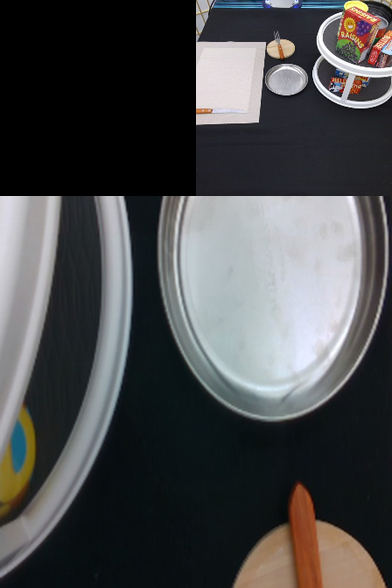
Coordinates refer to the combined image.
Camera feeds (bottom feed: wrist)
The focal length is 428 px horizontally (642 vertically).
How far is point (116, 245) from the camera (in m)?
0.301
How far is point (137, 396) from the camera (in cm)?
32.2
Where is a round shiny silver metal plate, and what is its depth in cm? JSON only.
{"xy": [272, 301], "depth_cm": 32.3}
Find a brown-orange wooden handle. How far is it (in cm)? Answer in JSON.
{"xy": [305, 536], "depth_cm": 31.1}
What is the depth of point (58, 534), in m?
0.318
